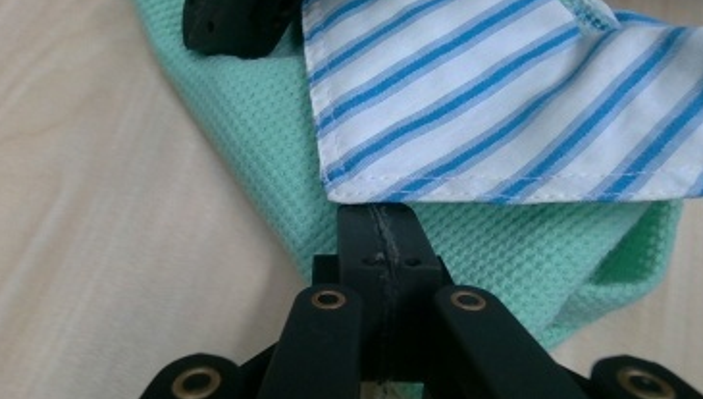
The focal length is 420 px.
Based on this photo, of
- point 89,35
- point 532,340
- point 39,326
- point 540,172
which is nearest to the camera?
point 532,340

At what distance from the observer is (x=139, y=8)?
129 mm

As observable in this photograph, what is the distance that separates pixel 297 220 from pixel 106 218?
6.3 cm

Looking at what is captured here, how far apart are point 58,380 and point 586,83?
143 mm

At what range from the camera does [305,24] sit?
10.1 cm

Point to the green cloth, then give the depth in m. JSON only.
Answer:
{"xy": [264, 128], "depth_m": 0.096}

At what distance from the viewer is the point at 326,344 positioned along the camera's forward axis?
60mm

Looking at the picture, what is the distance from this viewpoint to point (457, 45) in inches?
3.85

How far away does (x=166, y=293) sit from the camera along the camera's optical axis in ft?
0.365

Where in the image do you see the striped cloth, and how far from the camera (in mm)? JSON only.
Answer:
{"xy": [522, 91], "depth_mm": 94}

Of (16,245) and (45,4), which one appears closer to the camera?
(16,245)

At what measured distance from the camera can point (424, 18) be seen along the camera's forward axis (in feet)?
0.326

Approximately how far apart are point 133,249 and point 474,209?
9.1 cm

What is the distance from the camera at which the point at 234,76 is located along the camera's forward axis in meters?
0.100

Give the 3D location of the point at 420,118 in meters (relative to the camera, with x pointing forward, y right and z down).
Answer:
(0.091, 0.015, -0.017)

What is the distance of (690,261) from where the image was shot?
0.134 meters

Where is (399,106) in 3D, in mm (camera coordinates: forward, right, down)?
(92, 10, -20)

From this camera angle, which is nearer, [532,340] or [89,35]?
[532,340]

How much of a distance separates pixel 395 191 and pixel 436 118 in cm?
2.0
